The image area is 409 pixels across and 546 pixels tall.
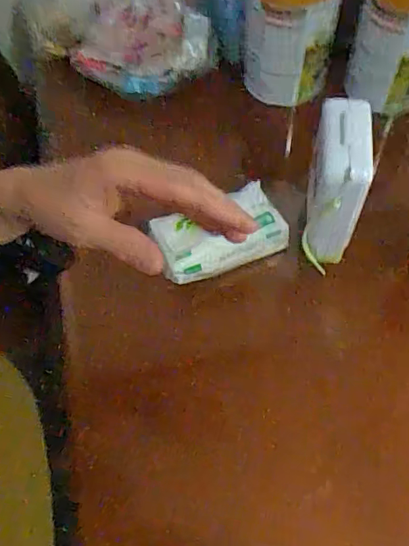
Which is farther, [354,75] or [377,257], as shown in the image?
[354,75]

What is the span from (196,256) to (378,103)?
40.0 centimetres

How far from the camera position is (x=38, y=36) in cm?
80.7

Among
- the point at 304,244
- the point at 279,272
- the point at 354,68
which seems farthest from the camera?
the point at 354,68

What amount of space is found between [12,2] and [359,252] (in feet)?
2.170

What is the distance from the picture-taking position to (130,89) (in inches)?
30.64

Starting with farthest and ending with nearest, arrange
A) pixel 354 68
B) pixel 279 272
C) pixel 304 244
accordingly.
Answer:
pixel 354 68, pixel 279 272, pixel 304 244

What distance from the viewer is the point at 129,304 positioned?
671 millimetres

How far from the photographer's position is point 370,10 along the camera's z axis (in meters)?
0.659

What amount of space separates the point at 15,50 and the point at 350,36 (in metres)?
0.540

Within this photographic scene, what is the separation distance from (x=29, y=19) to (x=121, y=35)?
166 millimetres

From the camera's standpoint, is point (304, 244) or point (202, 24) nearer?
point (304, 244)

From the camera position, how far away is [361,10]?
66.4cm

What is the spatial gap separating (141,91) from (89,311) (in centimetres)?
35.4

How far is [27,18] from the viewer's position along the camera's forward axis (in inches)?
31.28

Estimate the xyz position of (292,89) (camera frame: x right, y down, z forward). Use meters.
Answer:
(0.129, -0.271, 0.745)

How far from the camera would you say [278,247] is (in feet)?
2.014

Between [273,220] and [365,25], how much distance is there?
30.7 cm

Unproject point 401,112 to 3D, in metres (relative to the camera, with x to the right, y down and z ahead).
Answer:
(0.293, -0.239, 0.756)

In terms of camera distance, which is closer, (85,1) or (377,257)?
(377,257)

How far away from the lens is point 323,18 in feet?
2.224

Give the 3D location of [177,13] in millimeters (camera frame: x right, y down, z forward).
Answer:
(-39, -377, 733)

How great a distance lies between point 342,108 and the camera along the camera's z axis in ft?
1.690
